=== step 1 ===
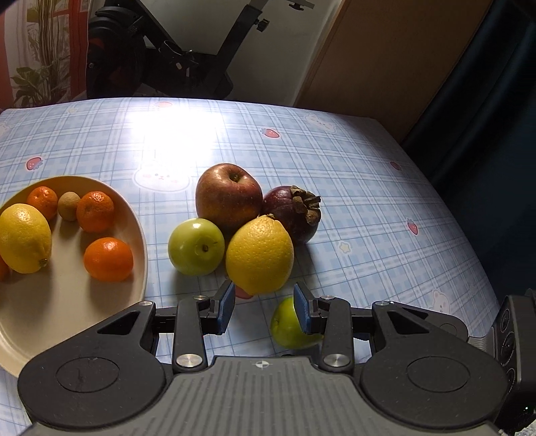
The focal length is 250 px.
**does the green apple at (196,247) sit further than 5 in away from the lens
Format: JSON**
{"estimate": true}

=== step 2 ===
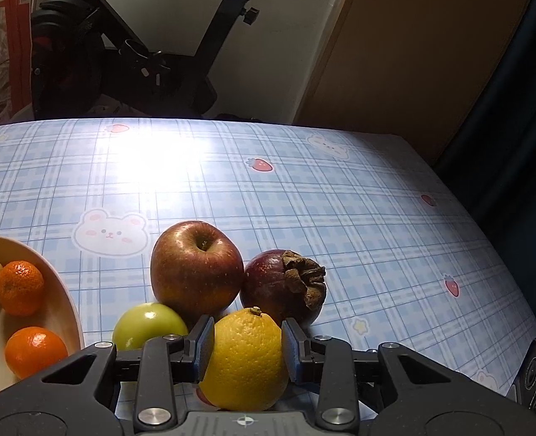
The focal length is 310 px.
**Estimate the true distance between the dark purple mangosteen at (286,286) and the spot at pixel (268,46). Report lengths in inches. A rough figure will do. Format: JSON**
{"estimate_in": 44}

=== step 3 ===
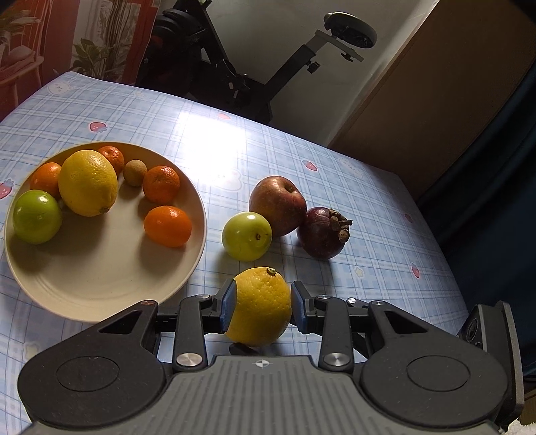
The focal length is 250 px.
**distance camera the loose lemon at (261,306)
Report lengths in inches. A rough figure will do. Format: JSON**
{"estimate_in": 6}

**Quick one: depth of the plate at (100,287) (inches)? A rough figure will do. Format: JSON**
{"estimate_in": 7}

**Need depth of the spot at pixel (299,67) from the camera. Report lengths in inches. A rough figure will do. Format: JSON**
{"estimate_in": 31}

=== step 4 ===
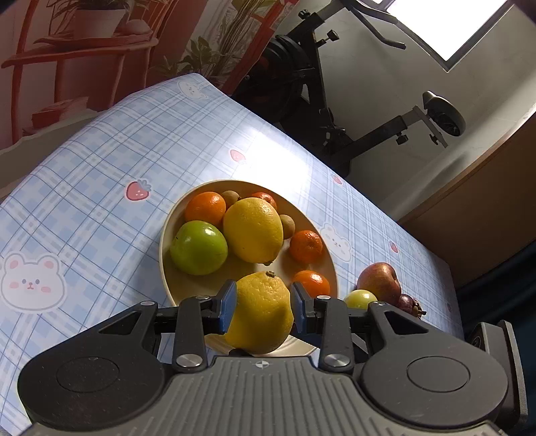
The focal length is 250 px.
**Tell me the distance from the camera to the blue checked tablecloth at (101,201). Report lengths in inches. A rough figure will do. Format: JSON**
{"estimate_in": 8}

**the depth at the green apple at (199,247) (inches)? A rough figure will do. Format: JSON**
{"estimate_in": 7}

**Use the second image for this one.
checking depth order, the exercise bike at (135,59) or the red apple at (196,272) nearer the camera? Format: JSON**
{"estimate": "red apple"}

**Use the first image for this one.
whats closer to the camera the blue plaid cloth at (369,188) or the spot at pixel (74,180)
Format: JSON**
{"estimate": "spot at pixel (74,180)"}

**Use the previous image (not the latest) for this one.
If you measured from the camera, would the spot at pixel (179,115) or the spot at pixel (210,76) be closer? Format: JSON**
{"estimate": "spot at pixel (179,115)"}

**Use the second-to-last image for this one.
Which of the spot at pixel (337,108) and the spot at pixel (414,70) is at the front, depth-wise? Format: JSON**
{"estimate": "spot at pixel (414,70)"}

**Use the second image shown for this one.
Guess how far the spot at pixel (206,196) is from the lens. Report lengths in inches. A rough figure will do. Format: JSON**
{"estimate_in": 12}

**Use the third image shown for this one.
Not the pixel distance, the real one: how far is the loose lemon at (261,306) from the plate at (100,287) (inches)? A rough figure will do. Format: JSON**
{"estimate_in": 5}

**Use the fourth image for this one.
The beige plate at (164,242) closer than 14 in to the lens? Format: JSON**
{"estimate": true}

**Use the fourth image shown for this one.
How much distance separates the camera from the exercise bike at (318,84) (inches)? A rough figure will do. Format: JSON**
{"estimate_in": 36}

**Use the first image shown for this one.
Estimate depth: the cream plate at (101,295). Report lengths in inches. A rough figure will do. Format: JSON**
{"estimate_in": 7}

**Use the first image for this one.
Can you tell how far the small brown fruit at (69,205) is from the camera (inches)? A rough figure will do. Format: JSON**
{"estimate_in": 7}

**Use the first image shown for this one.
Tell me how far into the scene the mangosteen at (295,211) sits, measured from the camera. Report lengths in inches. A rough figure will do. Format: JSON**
{"estimate_in": 9}

